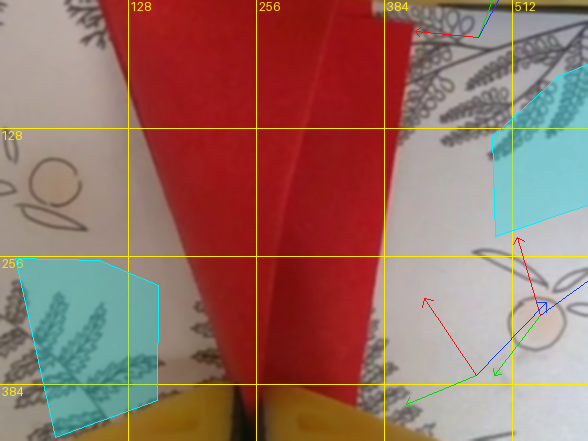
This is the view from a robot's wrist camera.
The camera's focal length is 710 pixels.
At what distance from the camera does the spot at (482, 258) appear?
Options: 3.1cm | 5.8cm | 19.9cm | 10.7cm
10.7cm
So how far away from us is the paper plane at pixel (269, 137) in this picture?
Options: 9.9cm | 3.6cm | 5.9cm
9.9cm
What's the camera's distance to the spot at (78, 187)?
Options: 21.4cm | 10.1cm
10.1cm
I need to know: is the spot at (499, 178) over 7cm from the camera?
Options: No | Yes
Yes
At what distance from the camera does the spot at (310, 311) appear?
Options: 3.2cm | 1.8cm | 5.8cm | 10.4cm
10.4cm
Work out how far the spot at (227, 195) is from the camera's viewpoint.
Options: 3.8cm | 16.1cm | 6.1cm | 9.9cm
9.9cm
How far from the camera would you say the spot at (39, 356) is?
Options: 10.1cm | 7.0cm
10.1cm
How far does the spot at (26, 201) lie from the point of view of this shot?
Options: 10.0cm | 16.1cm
10.0cm
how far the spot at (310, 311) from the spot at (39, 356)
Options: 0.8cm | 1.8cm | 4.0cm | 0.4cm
4.0cm
